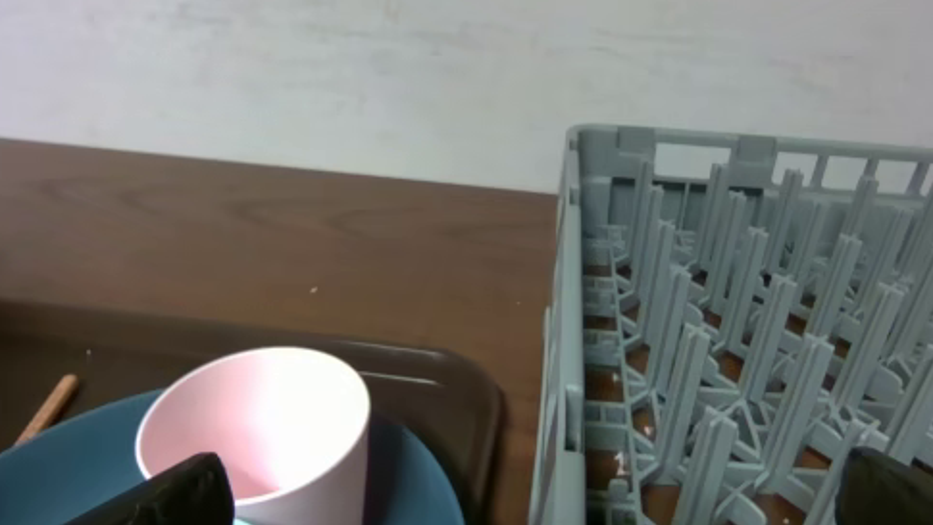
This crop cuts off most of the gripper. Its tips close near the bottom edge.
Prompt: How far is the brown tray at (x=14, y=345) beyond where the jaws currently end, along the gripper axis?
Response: Approx. 246 millimetres.

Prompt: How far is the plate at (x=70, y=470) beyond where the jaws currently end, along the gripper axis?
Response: Approx. 122 millimetres.

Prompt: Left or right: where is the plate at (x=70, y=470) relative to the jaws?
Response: Pretty sure it's left.

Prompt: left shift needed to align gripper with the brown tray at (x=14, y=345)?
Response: yes

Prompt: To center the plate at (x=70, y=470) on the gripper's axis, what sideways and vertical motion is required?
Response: Move the gripper 183 millimetres left and 105 millimetres down.

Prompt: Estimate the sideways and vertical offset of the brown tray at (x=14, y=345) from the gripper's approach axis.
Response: Move 305 millimetres left and 121 millimetres down.

